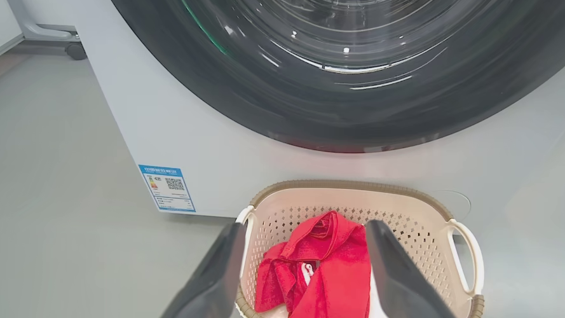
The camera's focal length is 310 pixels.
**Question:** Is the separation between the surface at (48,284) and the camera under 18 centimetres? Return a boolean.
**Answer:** false

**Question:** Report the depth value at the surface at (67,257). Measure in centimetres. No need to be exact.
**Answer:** About 46 centimetres from the camera.

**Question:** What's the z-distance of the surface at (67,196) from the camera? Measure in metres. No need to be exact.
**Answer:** About 0.54 metres.

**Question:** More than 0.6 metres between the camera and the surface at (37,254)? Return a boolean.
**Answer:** false

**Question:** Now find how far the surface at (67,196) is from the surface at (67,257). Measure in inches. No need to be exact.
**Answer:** About 5 inches, straight-line.

